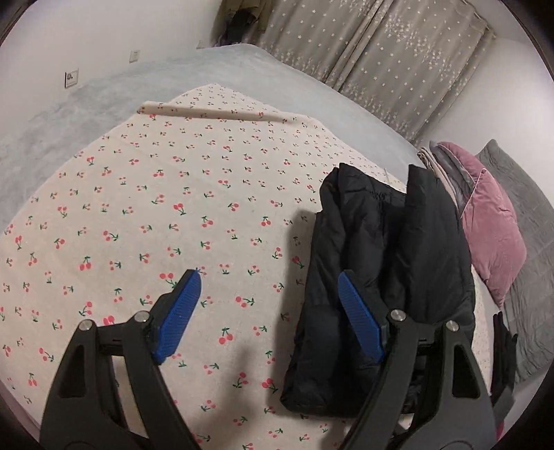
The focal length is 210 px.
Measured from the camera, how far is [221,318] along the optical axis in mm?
179

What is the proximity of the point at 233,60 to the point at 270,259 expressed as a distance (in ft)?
2.968

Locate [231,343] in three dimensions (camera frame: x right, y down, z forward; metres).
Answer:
(-0.034, 0.113, 0.168)

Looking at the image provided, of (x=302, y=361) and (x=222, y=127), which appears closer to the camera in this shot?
(x=302, y=361)

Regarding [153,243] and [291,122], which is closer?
[153,243]

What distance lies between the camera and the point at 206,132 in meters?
0.336

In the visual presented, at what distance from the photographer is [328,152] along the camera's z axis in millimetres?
468

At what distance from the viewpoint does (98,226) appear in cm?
17.4

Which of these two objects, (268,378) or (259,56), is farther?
(259,56)

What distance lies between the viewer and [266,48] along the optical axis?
172.1 cm

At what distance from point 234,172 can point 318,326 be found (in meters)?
0.231

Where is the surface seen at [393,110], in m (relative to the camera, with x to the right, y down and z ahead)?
(1.418, -1.225, 1.878)

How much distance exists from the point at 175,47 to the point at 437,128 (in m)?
2.843

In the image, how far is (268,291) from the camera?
0.214m

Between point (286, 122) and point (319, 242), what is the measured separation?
0.347 metres

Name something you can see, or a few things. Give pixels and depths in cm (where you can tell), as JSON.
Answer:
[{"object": "bed", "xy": [69, 114]}, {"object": "folded black jacket", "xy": [381, 277]}, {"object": "cherry-print sheet", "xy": [145, 215], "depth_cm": 20.6}]

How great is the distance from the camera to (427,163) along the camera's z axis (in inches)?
41.89

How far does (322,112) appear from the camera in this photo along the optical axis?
677 millimetres
